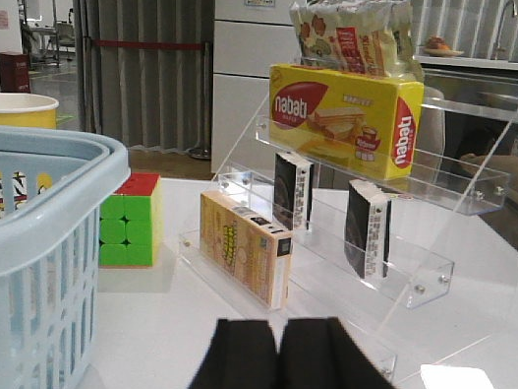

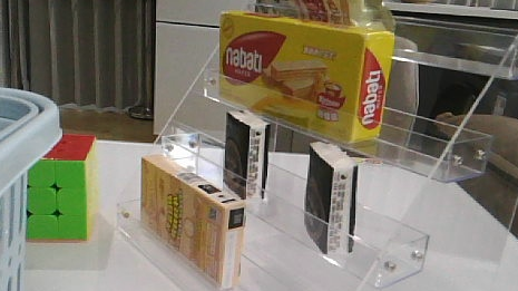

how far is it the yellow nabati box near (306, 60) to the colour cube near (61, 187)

~27 cm

